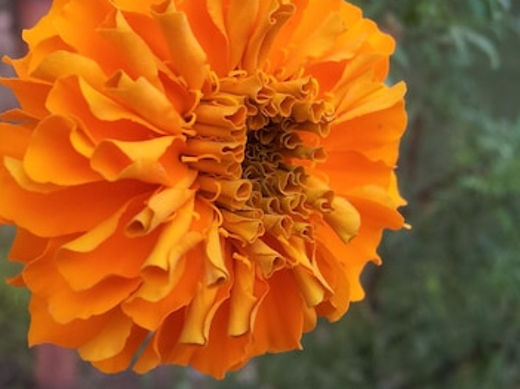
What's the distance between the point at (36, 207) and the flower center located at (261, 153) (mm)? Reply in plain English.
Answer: Looks like 37 millimetres.
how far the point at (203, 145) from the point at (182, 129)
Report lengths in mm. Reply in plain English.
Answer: Approximately 4 millimetres.
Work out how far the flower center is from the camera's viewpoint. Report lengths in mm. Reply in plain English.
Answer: Estimated at 201 millimetres.
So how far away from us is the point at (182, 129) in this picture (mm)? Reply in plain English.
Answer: Somewhere near 190 millimetres.
